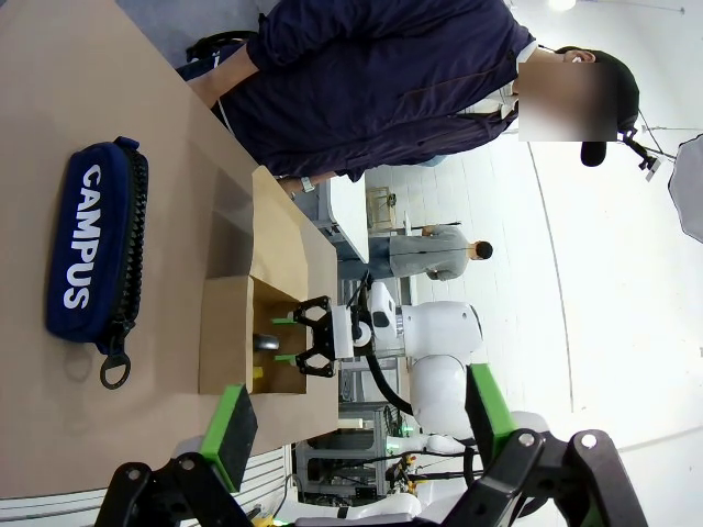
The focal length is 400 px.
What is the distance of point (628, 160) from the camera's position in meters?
3.830

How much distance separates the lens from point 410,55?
0.661m

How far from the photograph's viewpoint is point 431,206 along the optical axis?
180.03 inches

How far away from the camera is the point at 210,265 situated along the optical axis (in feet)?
2.065

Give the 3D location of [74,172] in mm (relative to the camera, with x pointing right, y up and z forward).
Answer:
(-294, 103, 339)

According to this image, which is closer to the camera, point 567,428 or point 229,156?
point 229,156

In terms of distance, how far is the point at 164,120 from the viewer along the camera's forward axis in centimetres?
52.1

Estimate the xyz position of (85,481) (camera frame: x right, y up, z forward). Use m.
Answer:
(-0.291, -0.231, 0.319)

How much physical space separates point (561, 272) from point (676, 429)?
222.4 cm

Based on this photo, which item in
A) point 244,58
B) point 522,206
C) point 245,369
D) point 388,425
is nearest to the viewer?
point 245,369

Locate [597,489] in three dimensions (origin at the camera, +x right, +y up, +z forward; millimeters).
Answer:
(66, -59, 81)

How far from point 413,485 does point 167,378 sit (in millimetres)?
2668

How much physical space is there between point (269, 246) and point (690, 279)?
464.8 cm

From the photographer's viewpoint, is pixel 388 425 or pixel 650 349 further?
pixel 650 349

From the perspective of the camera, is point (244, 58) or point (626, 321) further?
point (626, 321)

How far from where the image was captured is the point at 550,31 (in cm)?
407.9

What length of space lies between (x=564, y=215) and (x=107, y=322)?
456.4 cm

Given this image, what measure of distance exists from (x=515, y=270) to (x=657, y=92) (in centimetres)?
298.8

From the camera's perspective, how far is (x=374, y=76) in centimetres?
68.6

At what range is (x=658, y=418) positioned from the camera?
9.988 ft

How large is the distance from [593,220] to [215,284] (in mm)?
4423

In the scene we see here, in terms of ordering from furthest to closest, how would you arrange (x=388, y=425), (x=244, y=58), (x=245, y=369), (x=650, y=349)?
(x=650, y=349), (x=388, y=425), (x=244, y=58), (x=245, y=369)

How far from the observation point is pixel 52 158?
1.067 ft
